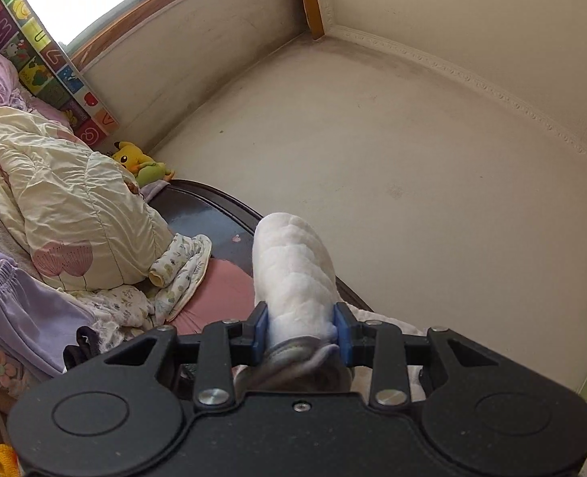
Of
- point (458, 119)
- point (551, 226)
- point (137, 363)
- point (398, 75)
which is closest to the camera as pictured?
point (137, 363)

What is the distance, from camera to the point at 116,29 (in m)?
1.03

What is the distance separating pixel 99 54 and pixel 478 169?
1831mm

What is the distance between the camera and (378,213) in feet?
3.57

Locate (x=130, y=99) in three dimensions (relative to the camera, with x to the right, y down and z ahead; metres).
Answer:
(-0.895, -0.757, 1.337)

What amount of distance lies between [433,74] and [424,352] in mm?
1591

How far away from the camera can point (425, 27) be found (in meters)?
1.35

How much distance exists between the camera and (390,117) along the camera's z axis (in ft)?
3.99

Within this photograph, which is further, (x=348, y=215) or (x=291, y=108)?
(x=291, y=108)

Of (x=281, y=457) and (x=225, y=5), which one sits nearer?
(x=281, y=457)

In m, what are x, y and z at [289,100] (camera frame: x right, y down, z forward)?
(-0.024, -0.722, 1.454)

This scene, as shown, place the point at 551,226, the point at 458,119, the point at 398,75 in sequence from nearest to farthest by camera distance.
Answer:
the point at 551,226 < the point at 458,119 < the point at 398,75

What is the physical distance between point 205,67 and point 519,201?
69.53 inches

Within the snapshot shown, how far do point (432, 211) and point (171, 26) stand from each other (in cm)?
158.3

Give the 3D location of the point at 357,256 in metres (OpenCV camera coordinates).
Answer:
(0.227, 0.064, 1.054)

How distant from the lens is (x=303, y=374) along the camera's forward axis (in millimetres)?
114

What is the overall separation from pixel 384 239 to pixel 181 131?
1343 millimetres

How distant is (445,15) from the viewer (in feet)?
4.01

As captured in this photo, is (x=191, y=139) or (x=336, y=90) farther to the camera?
(x=191, y=139)

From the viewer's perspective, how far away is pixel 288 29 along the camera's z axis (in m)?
1.68

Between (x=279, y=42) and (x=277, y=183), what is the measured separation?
3.845 feet

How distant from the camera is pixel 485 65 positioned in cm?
120.2

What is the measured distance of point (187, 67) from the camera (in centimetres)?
145.4
